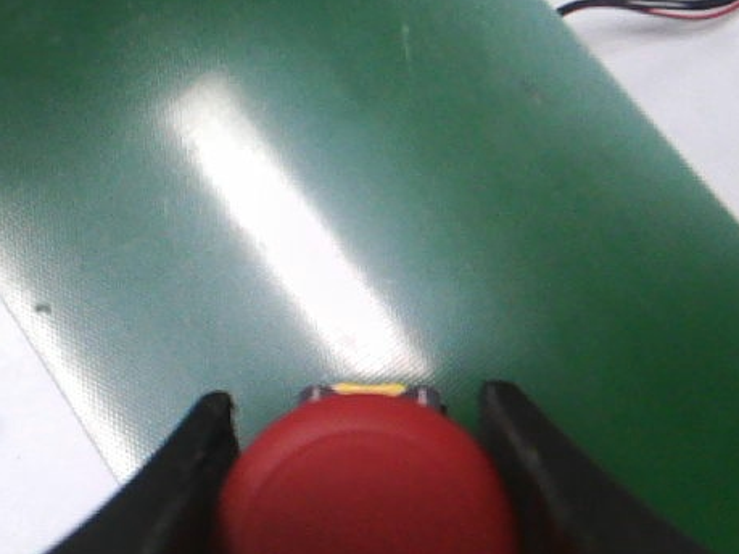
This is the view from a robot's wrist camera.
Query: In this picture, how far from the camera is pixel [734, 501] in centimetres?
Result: 17.5cm.
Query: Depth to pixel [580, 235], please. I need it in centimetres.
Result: 18.5cm.
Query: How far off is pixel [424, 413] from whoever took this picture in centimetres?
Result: 10.3cm.
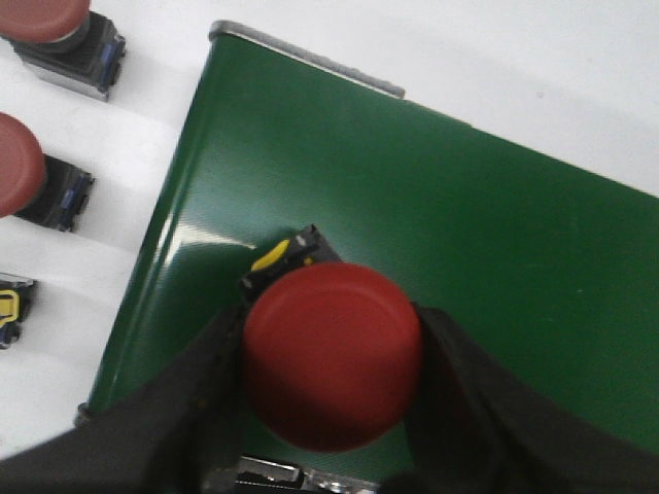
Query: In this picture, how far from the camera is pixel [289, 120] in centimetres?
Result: 19.7cm.
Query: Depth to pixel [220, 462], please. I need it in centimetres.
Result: 9.0cm.
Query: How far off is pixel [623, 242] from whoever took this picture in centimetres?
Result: 22.5cm.
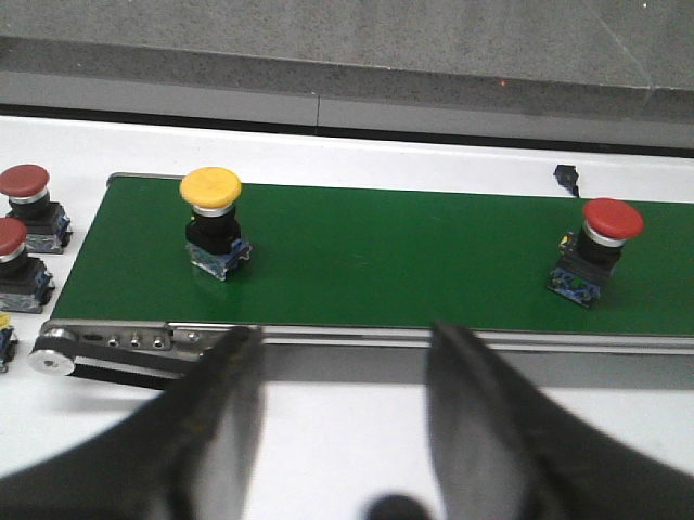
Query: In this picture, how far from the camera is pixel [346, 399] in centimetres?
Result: 39.8cm.
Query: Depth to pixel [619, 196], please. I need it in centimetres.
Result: 60.4cm.
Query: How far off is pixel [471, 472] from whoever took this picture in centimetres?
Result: 9.2cm.
